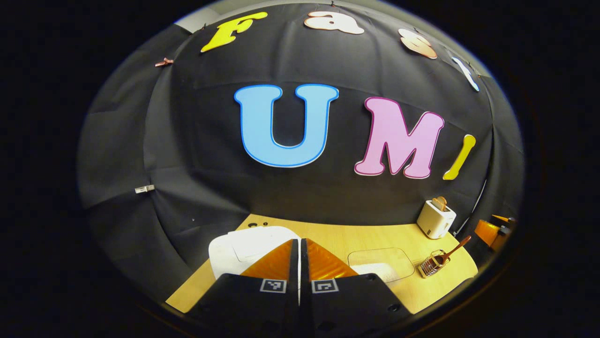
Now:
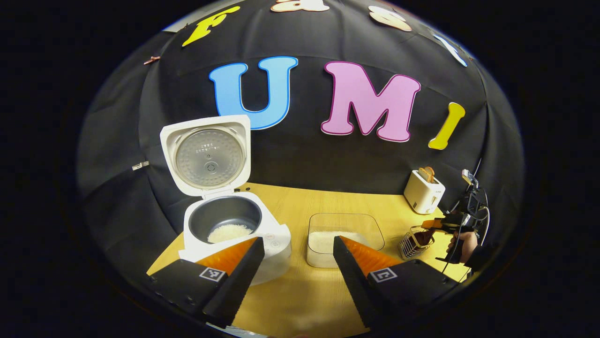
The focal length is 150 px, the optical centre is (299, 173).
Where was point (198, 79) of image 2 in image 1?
[219, 97]
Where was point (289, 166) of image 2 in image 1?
[314, 203]
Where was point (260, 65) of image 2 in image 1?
[298, 92]
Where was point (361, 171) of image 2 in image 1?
[383, 206]
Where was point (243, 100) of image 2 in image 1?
[273, 132]
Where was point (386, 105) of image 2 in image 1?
[415, 144]
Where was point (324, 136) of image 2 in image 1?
[354, 175]
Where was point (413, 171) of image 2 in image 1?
[427, 201]
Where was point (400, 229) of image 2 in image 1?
[419, 254]
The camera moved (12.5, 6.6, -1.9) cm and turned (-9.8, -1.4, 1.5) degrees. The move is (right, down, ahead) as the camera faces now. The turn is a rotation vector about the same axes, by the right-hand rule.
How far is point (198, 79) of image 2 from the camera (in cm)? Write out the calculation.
Match in image 1: (219, 97)
Lens distortion: too large to triangulate
Depth by eye ≈ 38.7 cm
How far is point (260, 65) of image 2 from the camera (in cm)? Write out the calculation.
Match in image 1: (298, 92)
Lens distortion: too large to triangulate
Depth by eye ≈ 36.7 cm
